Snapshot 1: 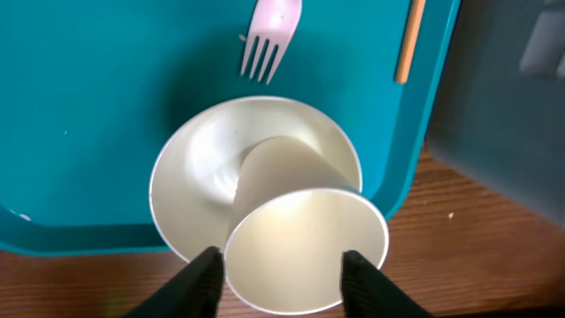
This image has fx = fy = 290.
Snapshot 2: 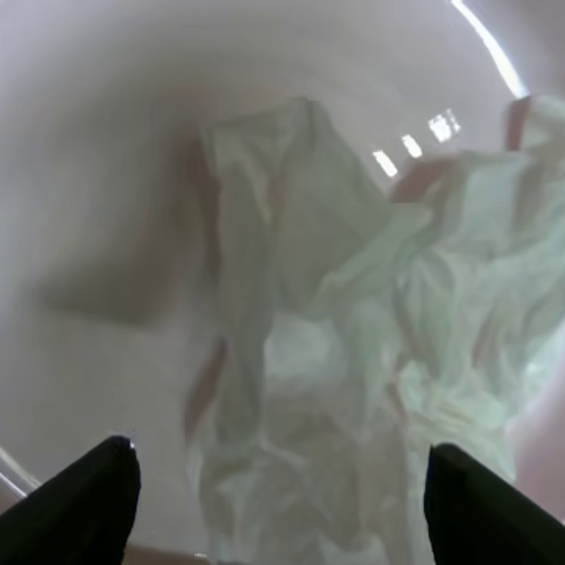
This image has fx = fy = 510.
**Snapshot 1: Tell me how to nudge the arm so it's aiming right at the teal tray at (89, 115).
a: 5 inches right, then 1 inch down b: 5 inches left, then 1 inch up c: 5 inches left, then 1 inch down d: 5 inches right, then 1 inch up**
b: 5 inches left, then 1 inch up

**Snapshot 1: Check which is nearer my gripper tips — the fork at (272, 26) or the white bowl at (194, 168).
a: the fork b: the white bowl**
b: the white bowl

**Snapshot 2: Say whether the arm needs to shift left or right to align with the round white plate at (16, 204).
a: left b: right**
a: left

